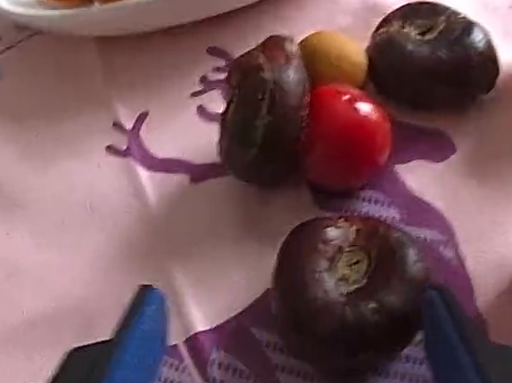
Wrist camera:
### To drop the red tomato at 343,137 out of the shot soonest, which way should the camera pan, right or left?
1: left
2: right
1

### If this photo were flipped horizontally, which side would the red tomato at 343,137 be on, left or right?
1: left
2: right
1

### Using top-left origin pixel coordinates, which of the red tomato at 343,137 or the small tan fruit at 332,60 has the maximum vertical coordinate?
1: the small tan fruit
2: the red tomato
2

